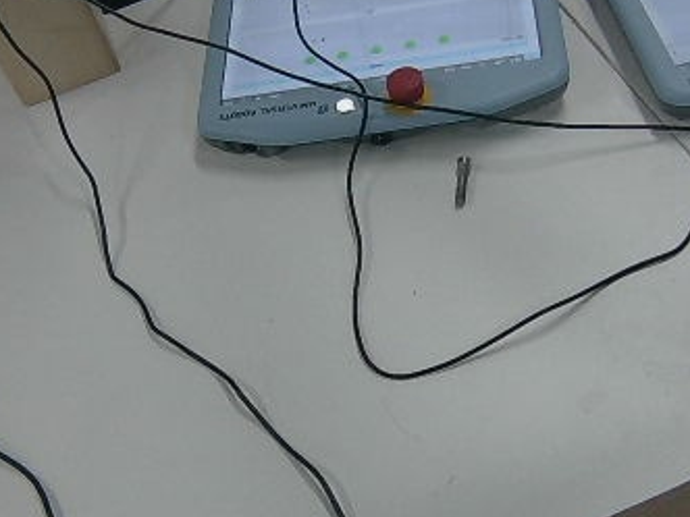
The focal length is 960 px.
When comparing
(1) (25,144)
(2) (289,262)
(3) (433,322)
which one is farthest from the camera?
(1) (25,144)

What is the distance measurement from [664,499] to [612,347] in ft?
0.614

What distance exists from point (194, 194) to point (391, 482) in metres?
0.308

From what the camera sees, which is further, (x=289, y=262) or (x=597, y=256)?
(x=289, y=262)

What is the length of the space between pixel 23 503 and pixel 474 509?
29.8 cm

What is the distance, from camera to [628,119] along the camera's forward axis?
0.740 metres

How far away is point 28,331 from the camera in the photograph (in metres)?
0.731

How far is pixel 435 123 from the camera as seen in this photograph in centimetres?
74.0

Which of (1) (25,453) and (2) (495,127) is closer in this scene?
(1) (25,453)

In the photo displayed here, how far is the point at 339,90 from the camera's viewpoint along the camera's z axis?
2.544 ft

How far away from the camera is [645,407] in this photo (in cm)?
59.0

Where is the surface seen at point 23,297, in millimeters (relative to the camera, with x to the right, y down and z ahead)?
(-247, 31, 751)

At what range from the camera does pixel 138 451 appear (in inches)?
25.42

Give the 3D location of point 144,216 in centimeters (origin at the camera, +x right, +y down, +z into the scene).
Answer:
(-16.0, -3.3, 78.0)

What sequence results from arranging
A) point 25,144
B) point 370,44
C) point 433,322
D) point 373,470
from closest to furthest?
point 373,470 < point 433,322 < point 370,44 < point 25,144

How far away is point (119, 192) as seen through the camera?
2.630ft

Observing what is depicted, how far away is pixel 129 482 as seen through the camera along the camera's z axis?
2.074 feet

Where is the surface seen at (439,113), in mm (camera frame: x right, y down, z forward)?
(72, -111, 740)

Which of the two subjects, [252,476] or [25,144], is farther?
[25,144]

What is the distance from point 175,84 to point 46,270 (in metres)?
0.213

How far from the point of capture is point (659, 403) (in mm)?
589

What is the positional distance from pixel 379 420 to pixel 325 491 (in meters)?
0.058

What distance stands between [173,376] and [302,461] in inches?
4.78
